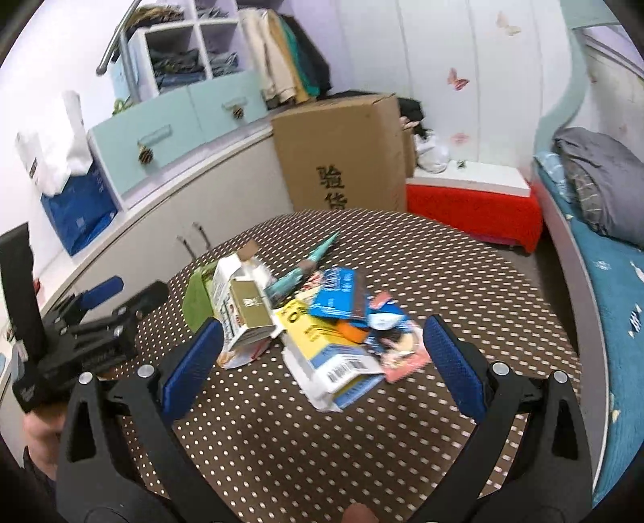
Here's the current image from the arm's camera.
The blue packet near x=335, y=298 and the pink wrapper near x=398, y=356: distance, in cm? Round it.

7 cm.

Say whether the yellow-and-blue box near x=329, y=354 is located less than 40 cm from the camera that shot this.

Yes.

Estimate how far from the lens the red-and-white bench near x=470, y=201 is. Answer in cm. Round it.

106 cm.

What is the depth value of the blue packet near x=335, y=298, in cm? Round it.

21 cm.

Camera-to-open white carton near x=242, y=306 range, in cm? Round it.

20 cm.

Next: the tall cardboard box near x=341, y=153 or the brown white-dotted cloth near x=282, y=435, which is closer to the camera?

The brown white-dotted cloth.

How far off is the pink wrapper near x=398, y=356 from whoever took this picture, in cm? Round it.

19 cm.

